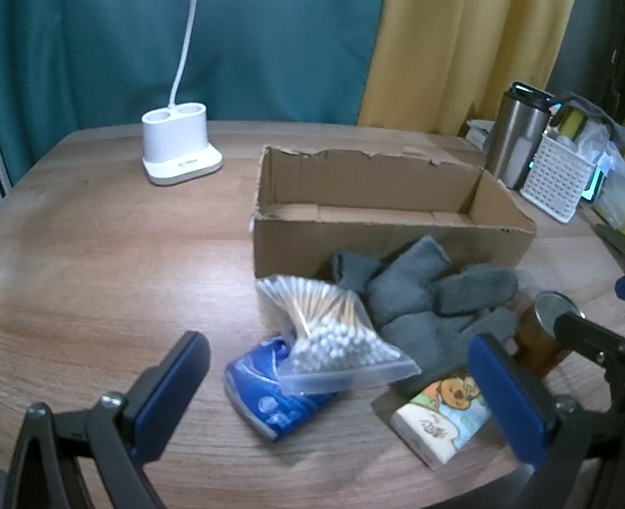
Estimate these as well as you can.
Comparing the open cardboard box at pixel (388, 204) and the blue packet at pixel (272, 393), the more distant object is the open cardboard box.
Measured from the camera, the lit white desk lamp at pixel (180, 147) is 14.7 in away.
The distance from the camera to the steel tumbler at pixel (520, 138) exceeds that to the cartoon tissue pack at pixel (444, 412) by 8.8 in.
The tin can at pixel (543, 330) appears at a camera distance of 6.5 in.
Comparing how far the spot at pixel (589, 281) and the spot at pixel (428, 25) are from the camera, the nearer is the spot at pixel (589, 281).
